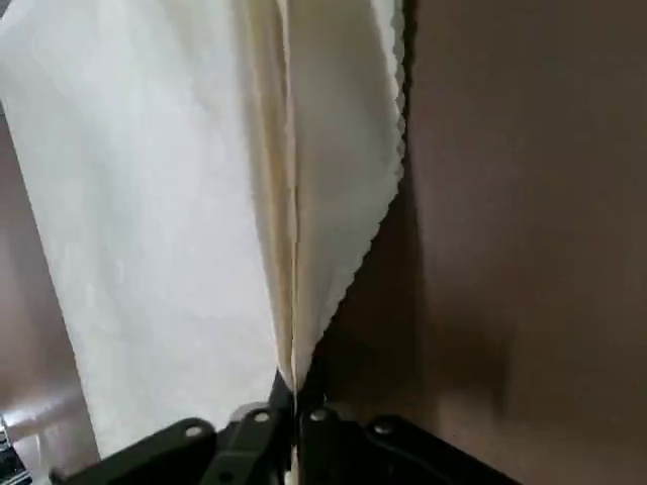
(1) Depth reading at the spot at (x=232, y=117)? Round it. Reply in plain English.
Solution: The spot at (x=232, y=117) sits about 15 centimetres away.
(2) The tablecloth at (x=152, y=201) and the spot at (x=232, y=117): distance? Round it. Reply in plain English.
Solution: Close to 9 centimetres.
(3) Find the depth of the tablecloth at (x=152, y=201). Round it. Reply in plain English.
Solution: The camera is 21 centimetres from the tablecloth at (x=152, y=201).
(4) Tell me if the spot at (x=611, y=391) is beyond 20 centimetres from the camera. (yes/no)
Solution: No.
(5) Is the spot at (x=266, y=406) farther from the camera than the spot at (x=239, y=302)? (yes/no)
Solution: No.
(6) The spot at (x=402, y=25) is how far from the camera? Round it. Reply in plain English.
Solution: Roughly 11 centimetres.
